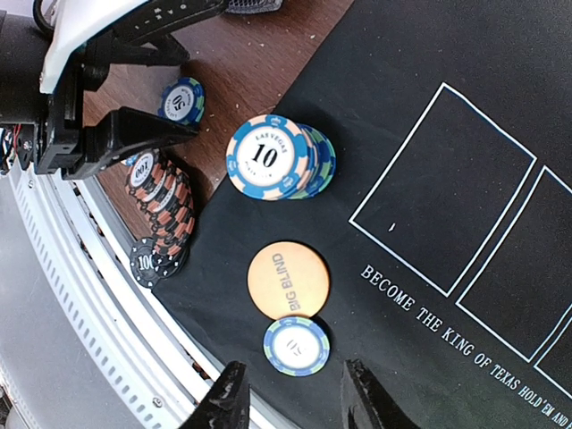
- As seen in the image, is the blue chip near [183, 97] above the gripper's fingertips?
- yes
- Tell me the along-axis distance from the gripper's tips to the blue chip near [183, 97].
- 146 millimetres
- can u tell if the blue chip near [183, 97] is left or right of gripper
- left
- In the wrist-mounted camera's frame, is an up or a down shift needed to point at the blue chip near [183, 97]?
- up
